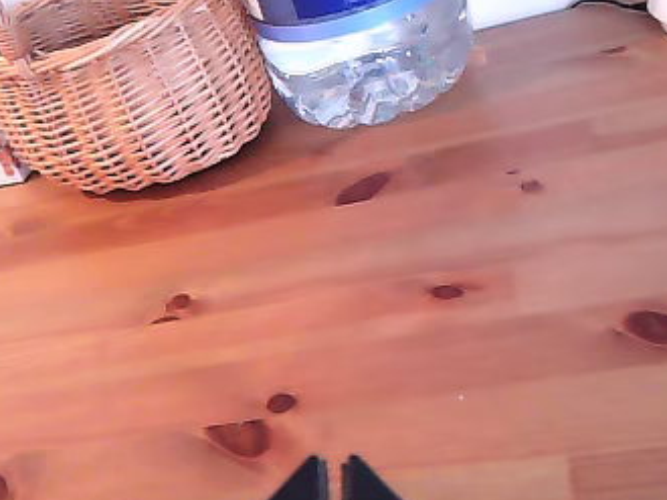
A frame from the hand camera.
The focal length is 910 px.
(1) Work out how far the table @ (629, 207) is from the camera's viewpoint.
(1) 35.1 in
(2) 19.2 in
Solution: 2
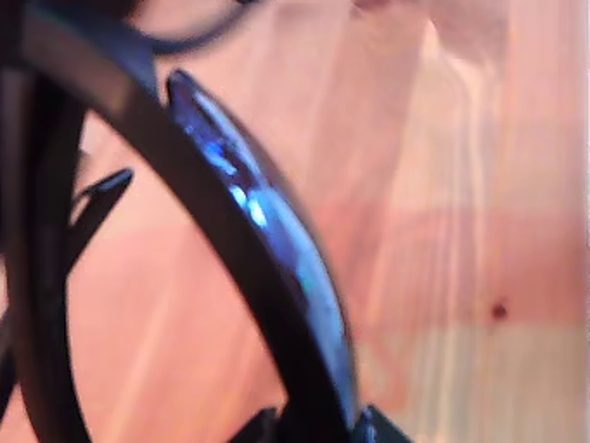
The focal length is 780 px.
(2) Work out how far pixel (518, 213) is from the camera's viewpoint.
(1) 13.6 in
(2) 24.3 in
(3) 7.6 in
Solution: 1
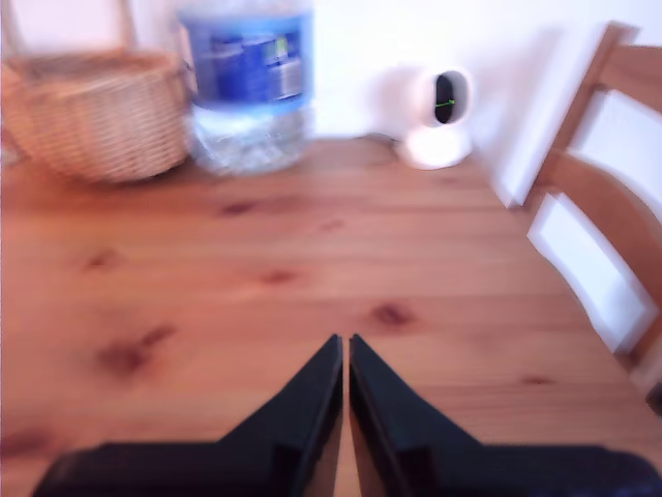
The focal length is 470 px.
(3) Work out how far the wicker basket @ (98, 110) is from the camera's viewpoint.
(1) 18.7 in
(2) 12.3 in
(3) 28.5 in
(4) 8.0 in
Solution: 1
